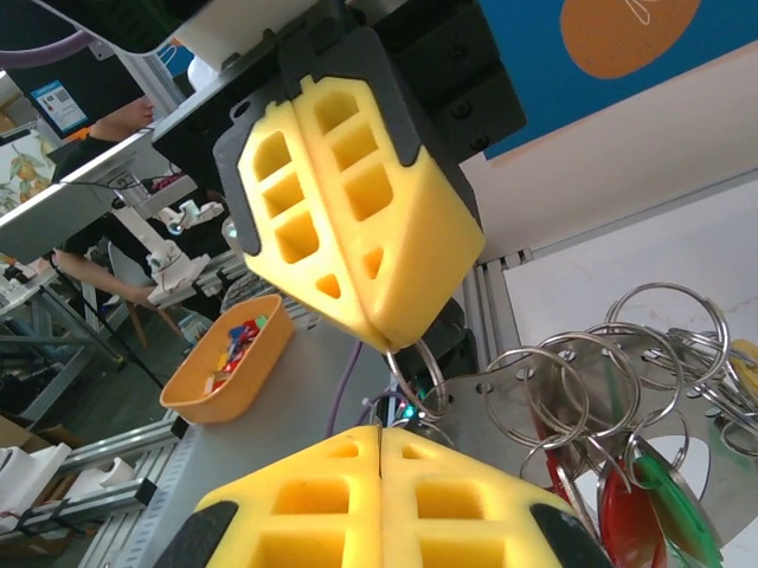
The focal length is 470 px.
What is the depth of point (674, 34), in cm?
58.1
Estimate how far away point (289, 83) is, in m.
0.113
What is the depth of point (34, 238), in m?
0.804
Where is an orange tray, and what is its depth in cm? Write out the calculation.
Position in the image: (243, 367)
Endpoints: (188, 420), (281, 300)
Size in pixels = √((281 − 188)² + (420 − 300)²) = 152 px
Physical size ≈ 23.6 cm
Distance = focal length × physical size ÷ size in pixels = 470 × 23.6 ÷ 152 = 73.0 cm
